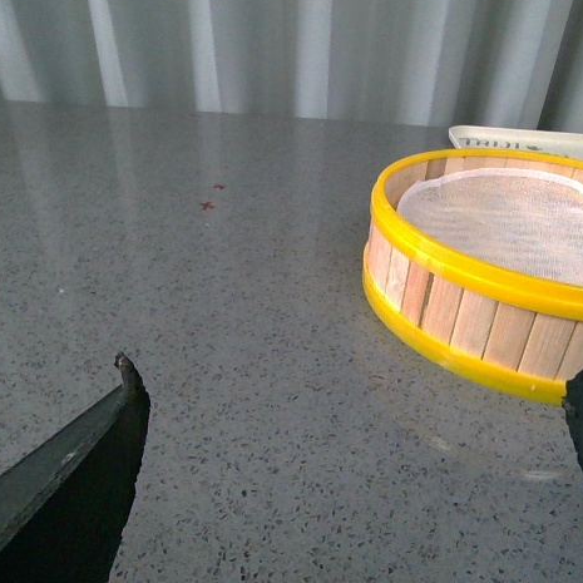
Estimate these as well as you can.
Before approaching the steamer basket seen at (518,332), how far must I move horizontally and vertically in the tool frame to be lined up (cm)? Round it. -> right: 9 centimeters, down: 7 centimeters
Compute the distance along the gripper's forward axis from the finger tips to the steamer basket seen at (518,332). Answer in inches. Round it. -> 5 inches
